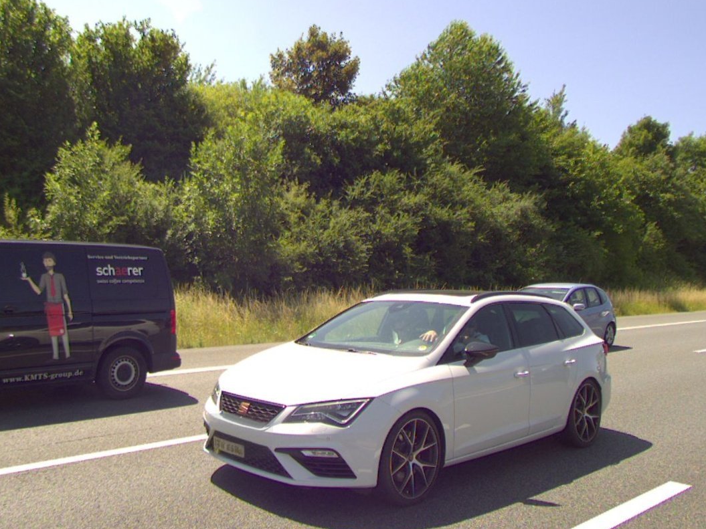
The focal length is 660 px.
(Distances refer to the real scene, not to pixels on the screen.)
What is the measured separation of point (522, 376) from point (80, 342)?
4.97 meters

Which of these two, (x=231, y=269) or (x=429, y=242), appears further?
(x=429, y=242)

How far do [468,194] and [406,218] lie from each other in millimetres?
5395

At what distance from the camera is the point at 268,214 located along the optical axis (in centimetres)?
2060

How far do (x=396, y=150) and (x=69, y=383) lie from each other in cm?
2388

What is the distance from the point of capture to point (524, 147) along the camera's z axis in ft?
119

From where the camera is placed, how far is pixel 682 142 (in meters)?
60.1

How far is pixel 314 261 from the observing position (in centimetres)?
2268

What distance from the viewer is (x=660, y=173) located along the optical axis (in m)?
53.5

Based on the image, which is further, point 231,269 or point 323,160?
point 323,160

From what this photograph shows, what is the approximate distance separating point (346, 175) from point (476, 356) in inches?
962

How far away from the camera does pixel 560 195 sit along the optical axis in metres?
39.0

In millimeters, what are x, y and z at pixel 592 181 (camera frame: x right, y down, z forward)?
(13515, -4537, 40632)

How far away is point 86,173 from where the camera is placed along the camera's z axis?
17.8 meters

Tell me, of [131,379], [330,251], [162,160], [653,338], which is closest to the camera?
[131,379]

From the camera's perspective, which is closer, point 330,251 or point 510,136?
point 330,251

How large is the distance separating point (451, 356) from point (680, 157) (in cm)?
6281

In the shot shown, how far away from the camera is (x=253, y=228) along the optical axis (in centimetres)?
1974

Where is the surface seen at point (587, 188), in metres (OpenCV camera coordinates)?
(12.90, -4.02, 39.50)

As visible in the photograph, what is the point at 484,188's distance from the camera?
109 feet

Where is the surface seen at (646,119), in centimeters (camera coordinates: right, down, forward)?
(2484, -1198, 6180)

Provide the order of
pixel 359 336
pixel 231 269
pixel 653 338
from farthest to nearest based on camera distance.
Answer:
pixel 231 269 > pixel 653 338 > pixel 359 336

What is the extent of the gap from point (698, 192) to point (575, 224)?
31418 millimetres
